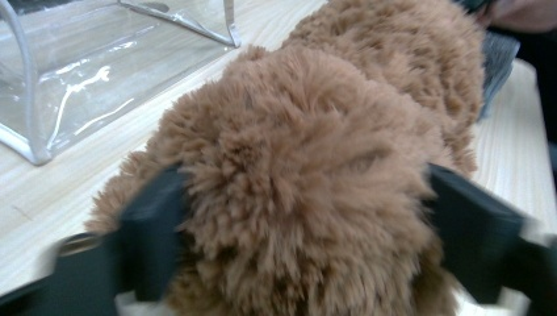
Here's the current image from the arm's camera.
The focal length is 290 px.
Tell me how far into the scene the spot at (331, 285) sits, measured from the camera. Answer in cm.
7.1
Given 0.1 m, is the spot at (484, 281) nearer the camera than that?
Yes
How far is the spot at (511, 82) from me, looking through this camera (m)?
0.379
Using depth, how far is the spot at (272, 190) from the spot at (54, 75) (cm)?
31.0
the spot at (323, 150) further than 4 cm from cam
Yes
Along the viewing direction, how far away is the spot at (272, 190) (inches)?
2.9
